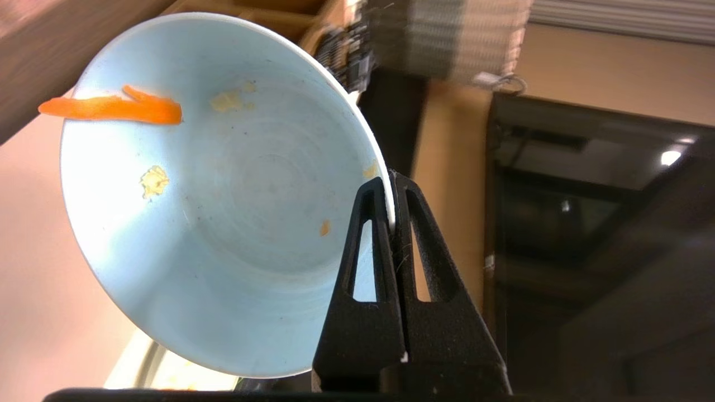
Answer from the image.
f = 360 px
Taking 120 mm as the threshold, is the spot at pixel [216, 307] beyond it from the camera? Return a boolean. True
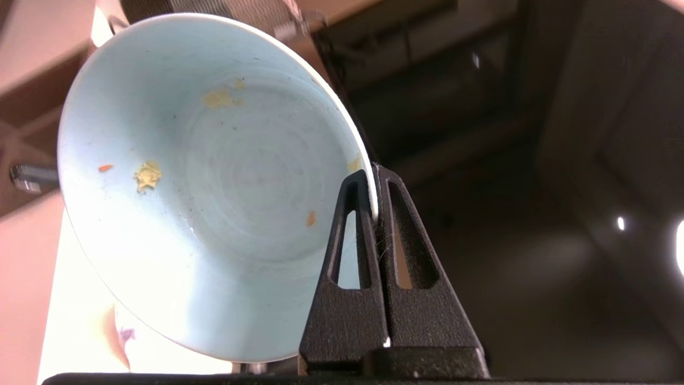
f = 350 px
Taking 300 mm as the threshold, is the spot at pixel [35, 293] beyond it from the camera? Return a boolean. True
